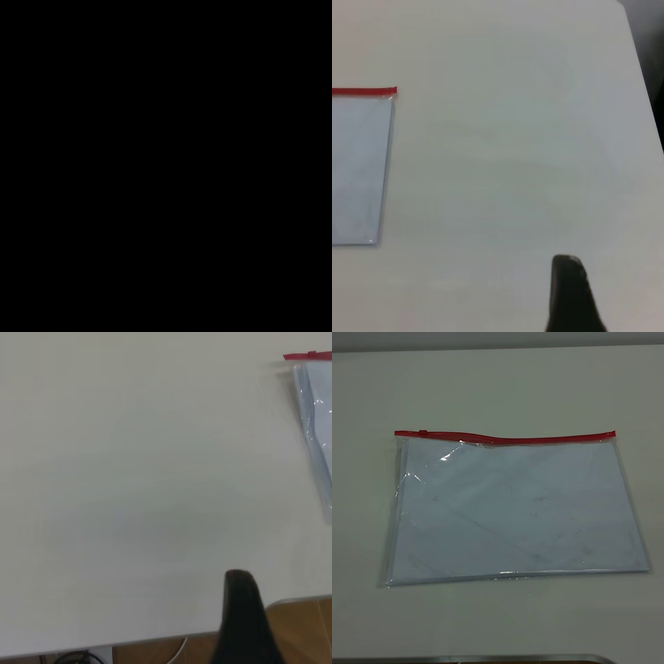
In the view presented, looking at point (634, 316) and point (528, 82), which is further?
point (528, 82)

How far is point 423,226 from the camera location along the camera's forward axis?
1.639 ft

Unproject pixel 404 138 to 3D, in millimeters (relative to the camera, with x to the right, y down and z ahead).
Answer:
(-126, -38, 564)

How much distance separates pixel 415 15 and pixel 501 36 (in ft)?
0.482

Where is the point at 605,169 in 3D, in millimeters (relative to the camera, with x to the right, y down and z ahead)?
(144, 4, 570)

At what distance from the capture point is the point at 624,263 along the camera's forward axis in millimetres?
500

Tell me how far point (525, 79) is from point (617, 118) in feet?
0.484

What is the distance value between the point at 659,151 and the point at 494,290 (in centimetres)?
30.5

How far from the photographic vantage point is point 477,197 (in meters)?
0.527

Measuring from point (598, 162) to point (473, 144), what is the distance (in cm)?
17.1

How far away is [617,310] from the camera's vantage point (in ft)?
1.541

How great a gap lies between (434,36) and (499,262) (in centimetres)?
38.3

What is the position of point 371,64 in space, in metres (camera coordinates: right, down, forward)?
(-0.189, -0.152, 0.628)

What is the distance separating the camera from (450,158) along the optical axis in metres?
0.555

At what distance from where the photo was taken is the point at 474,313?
453 millimetres

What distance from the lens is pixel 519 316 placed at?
45.5 cm

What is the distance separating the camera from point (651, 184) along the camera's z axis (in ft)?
1.848

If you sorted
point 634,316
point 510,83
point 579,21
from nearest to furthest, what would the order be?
point 634,316
point 510,83
point 579,21

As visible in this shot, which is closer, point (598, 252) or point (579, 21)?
point (598, 252)

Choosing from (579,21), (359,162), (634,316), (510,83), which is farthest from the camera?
(579,21)

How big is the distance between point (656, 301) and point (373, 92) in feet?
1.493

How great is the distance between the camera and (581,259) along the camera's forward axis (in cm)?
49.7

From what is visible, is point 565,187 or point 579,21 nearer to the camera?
point 565,187
